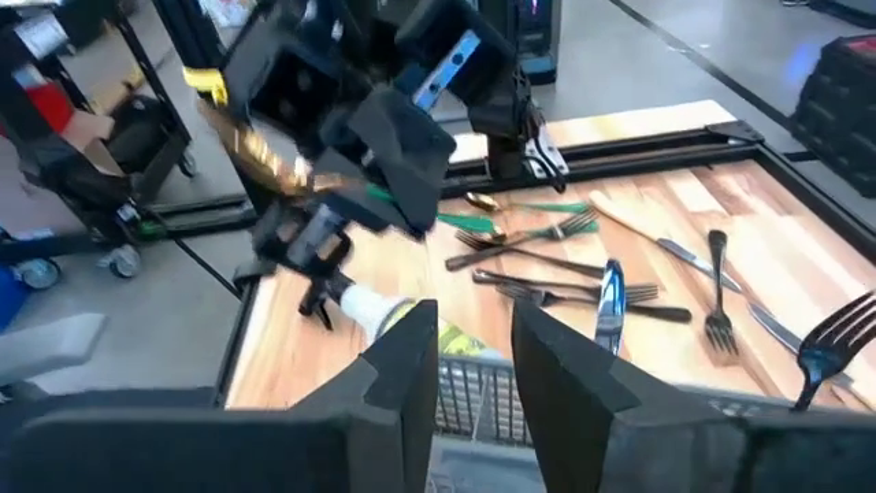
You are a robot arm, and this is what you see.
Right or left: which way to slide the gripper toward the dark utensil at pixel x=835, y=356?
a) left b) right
b

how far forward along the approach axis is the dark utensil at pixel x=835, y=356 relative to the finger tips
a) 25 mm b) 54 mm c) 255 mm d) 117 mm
d

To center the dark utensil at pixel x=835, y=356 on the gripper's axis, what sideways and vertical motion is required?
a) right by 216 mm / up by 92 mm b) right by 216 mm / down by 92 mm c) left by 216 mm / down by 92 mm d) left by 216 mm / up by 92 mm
b

